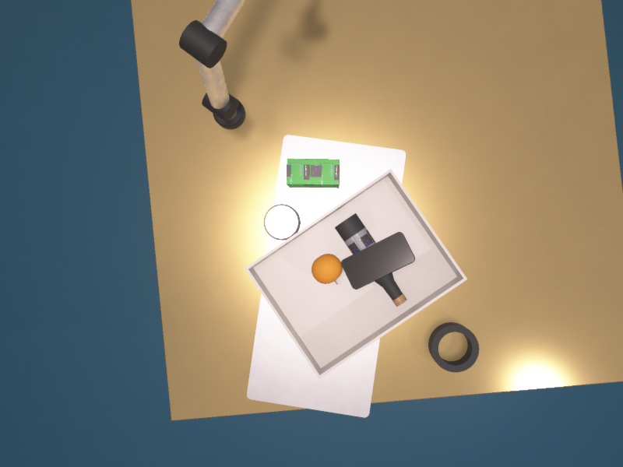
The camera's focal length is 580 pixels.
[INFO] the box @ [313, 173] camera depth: 1.31 meters
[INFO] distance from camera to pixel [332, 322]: 1.38 meters
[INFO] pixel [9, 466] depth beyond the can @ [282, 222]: 0.77 meters
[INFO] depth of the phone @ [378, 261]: 1.30 meters
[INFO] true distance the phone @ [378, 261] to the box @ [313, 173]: 0.25 meters
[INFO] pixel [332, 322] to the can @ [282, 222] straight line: 0.27 meters
